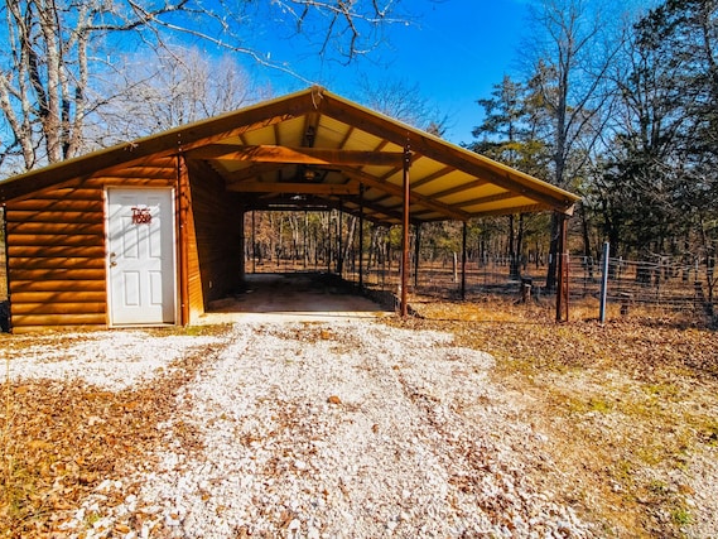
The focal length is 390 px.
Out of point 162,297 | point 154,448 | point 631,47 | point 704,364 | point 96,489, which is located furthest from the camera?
point 631,47

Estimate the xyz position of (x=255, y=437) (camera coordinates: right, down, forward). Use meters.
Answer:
(-0.79, 1.28, 2.91)

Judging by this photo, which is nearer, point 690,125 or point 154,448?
point 154,448

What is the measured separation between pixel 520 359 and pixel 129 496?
15.3ft

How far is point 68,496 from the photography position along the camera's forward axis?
2.15 meters

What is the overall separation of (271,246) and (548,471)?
30945mm

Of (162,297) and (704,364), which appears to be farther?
(162,297)

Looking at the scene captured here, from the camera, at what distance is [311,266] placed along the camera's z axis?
82.3ft

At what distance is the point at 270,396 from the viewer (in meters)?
3.69

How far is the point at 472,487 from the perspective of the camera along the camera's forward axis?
2406mm

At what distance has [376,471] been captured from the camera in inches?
99.8

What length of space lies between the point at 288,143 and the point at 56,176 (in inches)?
198

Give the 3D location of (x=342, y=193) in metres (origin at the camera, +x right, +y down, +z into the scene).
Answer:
(-0.47, -2.17, 11.00)

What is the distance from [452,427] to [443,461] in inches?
21.5

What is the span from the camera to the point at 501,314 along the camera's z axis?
8.68 meters

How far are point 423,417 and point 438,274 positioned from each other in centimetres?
1746

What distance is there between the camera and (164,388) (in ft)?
12.5

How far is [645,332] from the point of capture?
280 inches

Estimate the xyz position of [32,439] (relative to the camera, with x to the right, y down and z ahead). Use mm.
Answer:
(-2356, 1227, 2720)

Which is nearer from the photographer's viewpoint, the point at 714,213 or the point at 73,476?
the point at 73,476

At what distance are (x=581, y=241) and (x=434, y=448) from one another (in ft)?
131

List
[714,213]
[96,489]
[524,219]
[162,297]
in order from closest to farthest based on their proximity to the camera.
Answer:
1. [96,489]
2. [162,297]
3. [714,213]
4. [524,219]

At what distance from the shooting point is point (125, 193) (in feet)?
20.2
